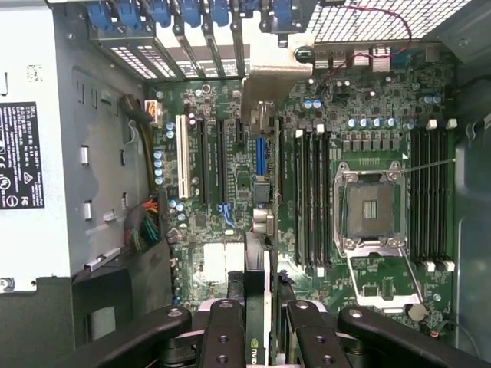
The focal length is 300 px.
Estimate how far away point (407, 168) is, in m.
0.319
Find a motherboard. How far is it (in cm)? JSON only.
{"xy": [364, 143], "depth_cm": 31.5}
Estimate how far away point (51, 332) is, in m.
0.187
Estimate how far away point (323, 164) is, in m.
0.320
